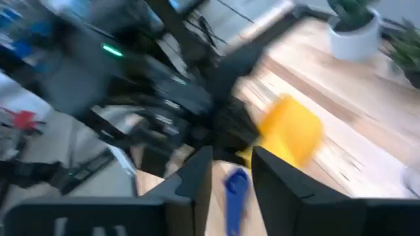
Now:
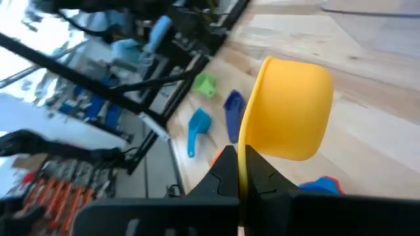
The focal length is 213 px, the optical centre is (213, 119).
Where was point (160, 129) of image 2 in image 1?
[124, 159]
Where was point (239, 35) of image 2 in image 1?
[246, 87]
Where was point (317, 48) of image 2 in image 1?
[347, 171]
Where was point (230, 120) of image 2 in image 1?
[230, 208]
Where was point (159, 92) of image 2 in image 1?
hidden
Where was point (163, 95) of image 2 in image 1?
hidden
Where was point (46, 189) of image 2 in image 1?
out of view
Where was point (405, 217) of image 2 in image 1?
on the gripper
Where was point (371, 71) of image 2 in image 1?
out of view
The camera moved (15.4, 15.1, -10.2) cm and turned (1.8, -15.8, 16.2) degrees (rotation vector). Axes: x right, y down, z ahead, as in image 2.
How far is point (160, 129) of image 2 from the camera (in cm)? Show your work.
Match in image 1: (124, 159)
Lens distortion: small
Without the rotation = (124, 159) rotated by (-1.8, 15.8, -16.2) degrees = (201, 177)
Parallax in y = 177 - 129 = 48 px
Pixels from centre = 177 - 119 = 58 px
Depth = (focal length * move down - pixels from centre * move ahead) / parallax = (213 * 15.1 - 58 * (-10.2)) / 48 = (3216.3 - (-591.6)) / 48 = 3807.9 / 48 = 79.3 cm
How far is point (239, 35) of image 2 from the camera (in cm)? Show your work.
Match in image 1: (246, 87)
Lens distortion: small
Without the rotation = (246, 87) rotated by (-1.8, 15.8, -16.2) degrees = (299, 74)
Parallax in x = 299 - 239 = 60 px
Pixels from centre = 299 - 213 = 86 px
Depth = (focal length * move right - pixels from centre * move ahead) / parallax = (213 * 15.4 - 86 * (-10.2)) / 60 = (3280.2 - (-877.2)) / 60 = 4157.4 / 60 = 69.3 cm
